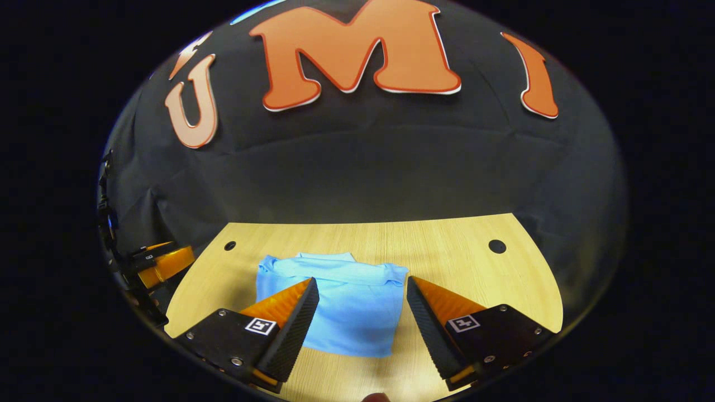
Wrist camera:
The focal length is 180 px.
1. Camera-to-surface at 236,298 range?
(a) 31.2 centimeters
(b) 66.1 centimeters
(a) 31.2 centimeters
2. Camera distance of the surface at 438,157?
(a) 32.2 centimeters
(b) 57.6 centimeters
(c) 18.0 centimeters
(a) 32.2 centimeters
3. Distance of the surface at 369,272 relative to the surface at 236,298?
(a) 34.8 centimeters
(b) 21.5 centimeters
(a) 34.8 centimeters
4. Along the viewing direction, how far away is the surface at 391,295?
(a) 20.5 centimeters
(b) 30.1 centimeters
(b) 30.1 centimeters
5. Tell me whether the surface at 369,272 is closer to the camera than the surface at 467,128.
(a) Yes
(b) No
(b) No
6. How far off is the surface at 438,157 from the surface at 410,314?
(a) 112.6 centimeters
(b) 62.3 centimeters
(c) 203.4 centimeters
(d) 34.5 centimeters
(d) 34.5 centimeters
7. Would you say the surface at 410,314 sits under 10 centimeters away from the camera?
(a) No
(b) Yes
(a) No
